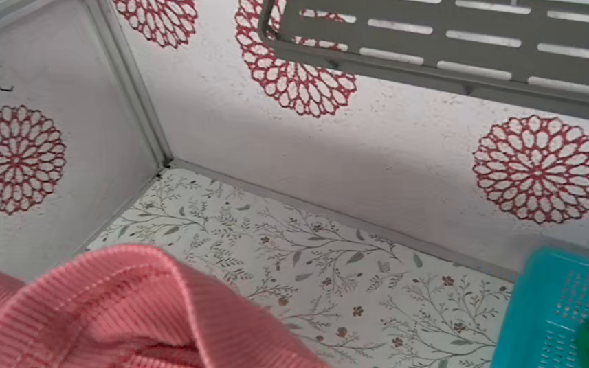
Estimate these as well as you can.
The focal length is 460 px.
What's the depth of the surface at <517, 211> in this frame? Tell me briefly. The surface at <517, 211> sits 64.2 cm from the camera.
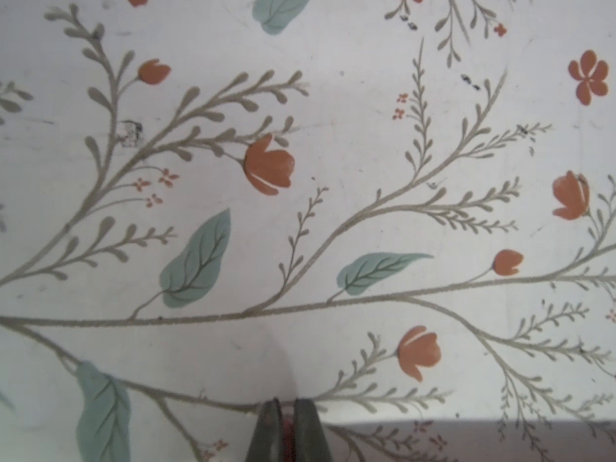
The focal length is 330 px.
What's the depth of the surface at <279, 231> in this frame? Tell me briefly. The surface at <279, 231> sits 10.2 cm from the camera.
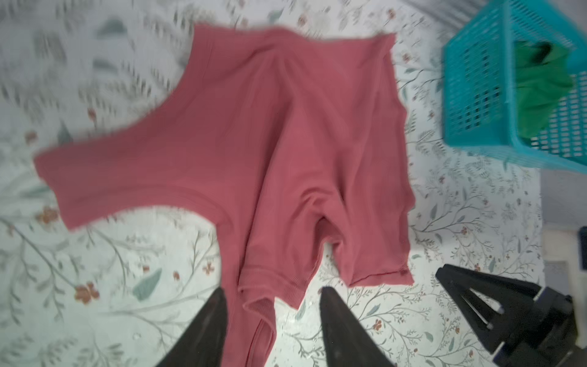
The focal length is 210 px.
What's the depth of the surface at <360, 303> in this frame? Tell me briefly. The surface at <360, 303> sits 30.0 cm from the camera.
